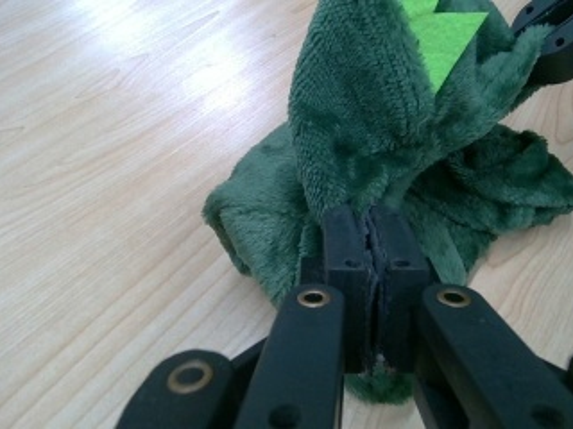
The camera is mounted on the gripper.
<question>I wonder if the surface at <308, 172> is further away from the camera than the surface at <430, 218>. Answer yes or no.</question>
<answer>No</answer>
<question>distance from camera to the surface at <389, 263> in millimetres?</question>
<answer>About 77 mm</answer>
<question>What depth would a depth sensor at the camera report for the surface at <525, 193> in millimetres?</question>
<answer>About 170 mm</answer>
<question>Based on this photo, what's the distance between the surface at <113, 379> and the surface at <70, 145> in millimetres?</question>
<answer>About 153 mm</answer>
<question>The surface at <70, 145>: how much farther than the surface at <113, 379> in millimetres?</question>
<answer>About 84 mm</answer>
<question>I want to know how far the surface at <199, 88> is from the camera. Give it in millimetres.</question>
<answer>About 272 mm</answer>
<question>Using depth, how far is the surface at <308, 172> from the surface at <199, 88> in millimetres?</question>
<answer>About 195 mm</answer>
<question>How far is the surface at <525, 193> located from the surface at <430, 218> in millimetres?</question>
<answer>About 46 mm</answer>
